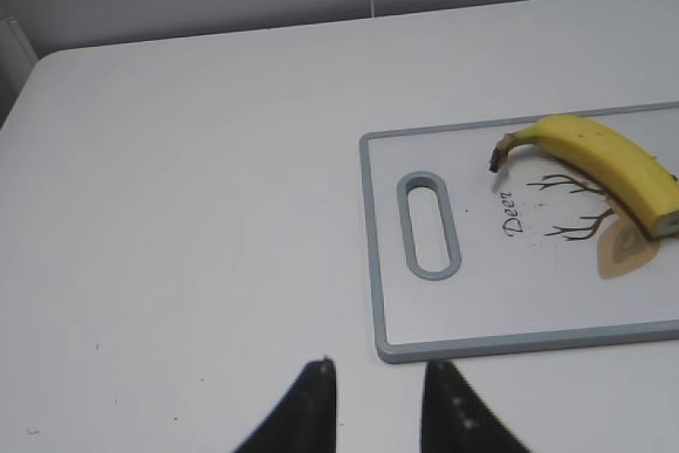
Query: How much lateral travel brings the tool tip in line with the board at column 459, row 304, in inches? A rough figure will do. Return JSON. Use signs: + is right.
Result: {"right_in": 2}
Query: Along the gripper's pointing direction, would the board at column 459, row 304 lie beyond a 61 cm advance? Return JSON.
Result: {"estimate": false}
